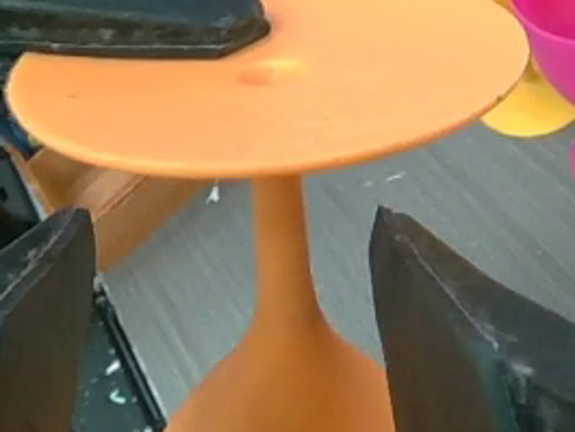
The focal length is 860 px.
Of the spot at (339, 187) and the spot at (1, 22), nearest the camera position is the spot at (1, 22).
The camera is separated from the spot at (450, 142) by 0.531 m.
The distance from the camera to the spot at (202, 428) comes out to 0.157 m.
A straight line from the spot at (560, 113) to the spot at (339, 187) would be 0.141 m long.
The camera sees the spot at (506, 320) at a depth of 0.095 m.
